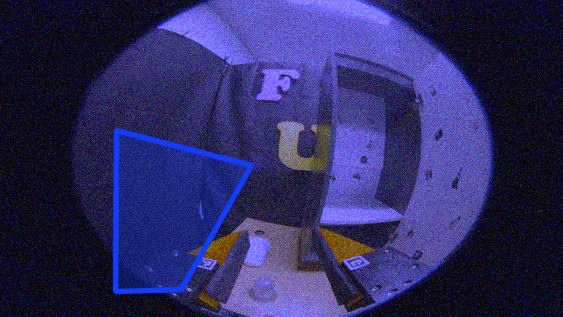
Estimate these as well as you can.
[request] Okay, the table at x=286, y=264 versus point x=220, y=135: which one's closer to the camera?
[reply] It's the table at x=286, y=264.
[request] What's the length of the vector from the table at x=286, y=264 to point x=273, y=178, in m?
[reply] Around 0.564 meters.
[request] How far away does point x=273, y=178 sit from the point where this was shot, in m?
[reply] It's 0.854 meters away.
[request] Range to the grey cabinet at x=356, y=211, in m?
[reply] 0.448 meters or so.
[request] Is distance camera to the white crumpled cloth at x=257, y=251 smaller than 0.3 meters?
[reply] no
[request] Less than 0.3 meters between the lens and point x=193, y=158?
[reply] no
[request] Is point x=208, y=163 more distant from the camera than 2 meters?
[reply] no
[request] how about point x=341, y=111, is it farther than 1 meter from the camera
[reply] no
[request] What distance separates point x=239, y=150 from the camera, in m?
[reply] Roughly 0.875 meters from the viewpoint.
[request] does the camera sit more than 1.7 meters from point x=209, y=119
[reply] no
